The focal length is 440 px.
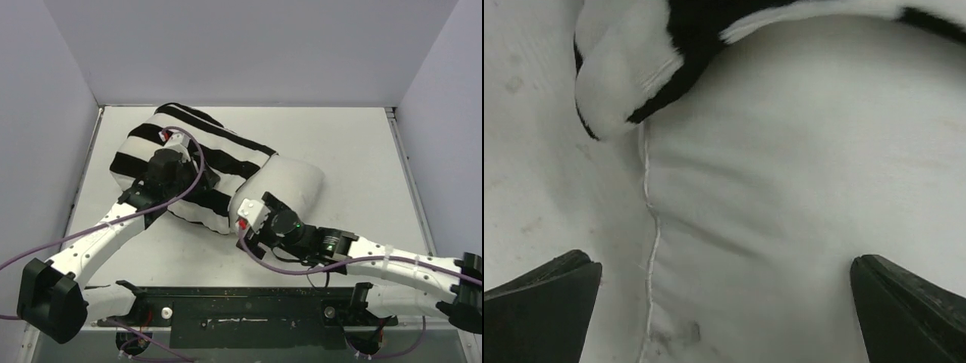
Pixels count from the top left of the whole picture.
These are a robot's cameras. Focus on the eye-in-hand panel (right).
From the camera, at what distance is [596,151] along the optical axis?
11.78 inches

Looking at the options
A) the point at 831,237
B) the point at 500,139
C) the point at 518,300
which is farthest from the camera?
the point at 500,139

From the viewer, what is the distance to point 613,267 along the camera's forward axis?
292 mm

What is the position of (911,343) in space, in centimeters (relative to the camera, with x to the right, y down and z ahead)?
(4.5, 3.9, 10.5)

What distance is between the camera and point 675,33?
6.09 inches

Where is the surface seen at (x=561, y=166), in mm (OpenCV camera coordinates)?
(-106, -10, 290)

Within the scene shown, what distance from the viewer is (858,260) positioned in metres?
0.139

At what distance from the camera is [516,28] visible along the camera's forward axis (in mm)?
293

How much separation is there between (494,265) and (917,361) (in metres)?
0.248

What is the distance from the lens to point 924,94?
15.8cm

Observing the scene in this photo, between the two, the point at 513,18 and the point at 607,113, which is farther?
the point at 513,18

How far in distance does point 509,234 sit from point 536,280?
0.181 metres

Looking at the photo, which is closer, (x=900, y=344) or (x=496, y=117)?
(x=900, y=344)

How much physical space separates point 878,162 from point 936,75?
43 mm

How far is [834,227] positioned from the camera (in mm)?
141

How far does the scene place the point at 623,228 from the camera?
298 mm

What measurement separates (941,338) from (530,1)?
310mm
